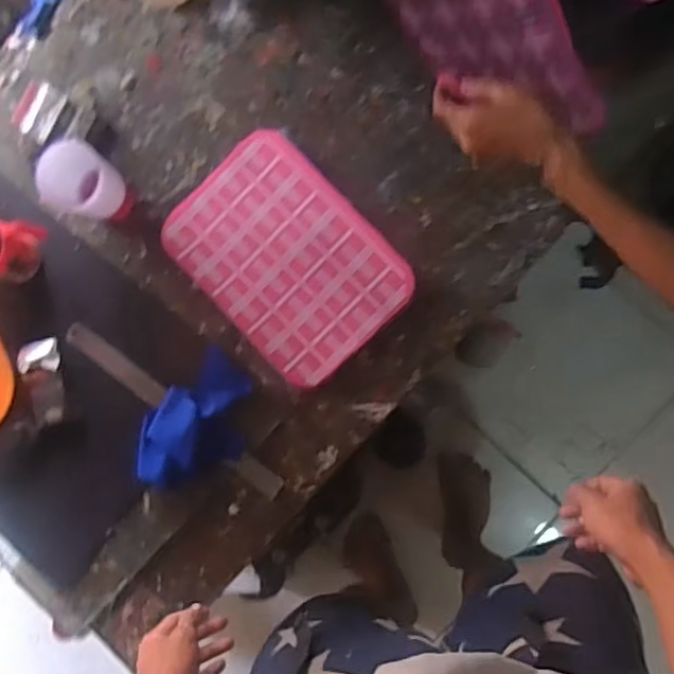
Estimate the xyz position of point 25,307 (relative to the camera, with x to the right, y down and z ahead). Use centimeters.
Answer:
(-42.0, -3.9, 88.9)

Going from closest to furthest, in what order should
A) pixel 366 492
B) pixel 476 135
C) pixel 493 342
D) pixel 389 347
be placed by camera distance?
pixel 476 135, pixel 389 347, pixel 493 342, pixel 366 492

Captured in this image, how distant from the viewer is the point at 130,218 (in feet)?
2.751

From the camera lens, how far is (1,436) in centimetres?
81.1

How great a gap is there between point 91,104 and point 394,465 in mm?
909

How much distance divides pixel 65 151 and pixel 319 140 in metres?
0.296

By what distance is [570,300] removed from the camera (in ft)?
4.685

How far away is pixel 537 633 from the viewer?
601 mm

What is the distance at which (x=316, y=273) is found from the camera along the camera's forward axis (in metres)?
0.792

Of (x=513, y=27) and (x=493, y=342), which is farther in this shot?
(x=493, y=342)

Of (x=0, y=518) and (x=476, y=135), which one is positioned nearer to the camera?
(x=476, y=135)

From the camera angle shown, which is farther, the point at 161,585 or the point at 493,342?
the point at 493,342

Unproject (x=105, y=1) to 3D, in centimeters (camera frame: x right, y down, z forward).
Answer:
(-30.2, -43.7, 87.8)

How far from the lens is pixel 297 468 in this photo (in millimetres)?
792

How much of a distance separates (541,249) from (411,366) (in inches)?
7.94

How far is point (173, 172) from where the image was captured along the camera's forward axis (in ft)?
2.736

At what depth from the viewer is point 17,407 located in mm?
812

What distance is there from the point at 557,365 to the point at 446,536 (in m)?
0.446

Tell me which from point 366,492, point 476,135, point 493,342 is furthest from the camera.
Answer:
point 366,492

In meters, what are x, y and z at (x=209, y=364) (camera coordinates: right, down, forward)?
(-0.159, 0.034, 0.817)

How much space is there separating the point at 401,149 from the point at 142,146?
0.327 meters

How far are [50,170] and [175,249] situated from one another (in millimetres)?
162

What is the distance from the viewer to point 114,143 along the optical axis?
84.8 centimetres
